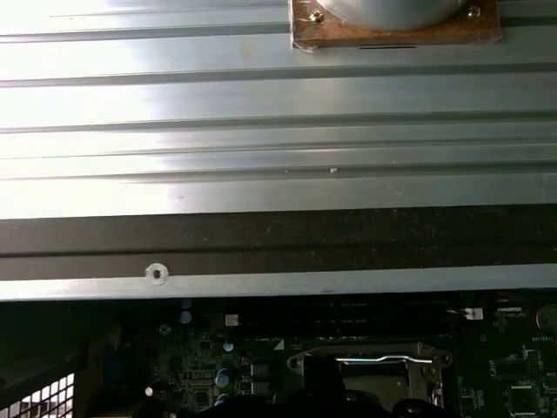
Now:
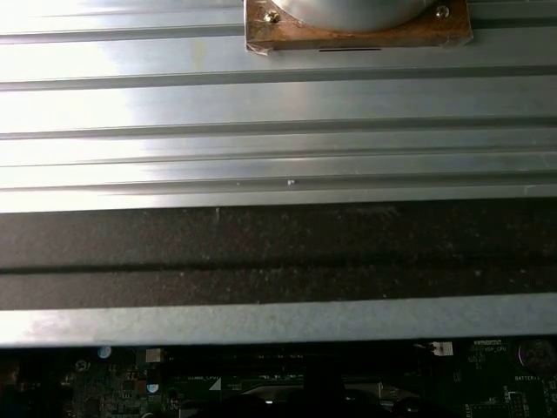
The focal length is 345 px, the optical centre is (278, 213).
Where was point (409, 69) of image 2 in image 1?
[442, 66]
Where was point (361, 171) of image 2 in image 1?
[398, 160]
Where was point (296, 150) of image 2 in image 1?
[339, 141]
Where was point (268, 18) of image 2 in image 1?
[313, 18]
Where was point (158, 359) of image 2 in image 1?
[236, 323]
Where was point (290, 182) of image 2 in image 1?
[332, 170]
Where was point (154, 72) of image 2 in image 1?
[207, 68]
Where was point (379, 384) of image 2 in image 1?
[419, 343]
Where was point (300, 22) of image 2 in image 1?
[343, 21]
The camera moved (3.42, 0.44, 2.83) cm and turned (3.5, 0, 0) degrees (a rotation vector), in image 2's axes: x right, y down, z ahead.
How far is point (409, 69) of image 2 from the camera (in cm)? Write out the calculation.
In image 1: (442, 66)
Lens distortion: small
Without the rotation = (442, 66) rotated by (-3.5, 0, 0) degrees = (438, 90)
Disparity in x = 438 - 409 = 29 px
Pixels from centre = 438 - 278 = 160 px
Depth = (focal length * move right - pixels from centre * move ahead) / disparity = (345 * 3.42 - 160 * 2.83) / 29 = (1179.9 - 452.8) / 29 = 727.1 / 29 = 25.1 cm
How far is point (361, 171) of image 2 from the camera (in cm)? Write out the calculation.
In image 1: (398, 160)
Lens distortion: small
Without the rotation = (398, 160) rotated by (-3.5, 0, 0) degrees = (397, 181)
Disparity in x = 397 - 361 = 36 px
Pixels from centre = 397 - 278 = 119 px
Depth = (focal length * move right - pixels from centre * move ahead) / disparity = (345 * 3.42 - 119 * 2.83) / 36 = (1179.9 - 336.77) / 36 = 843.13 / 36 = 23.4 cm
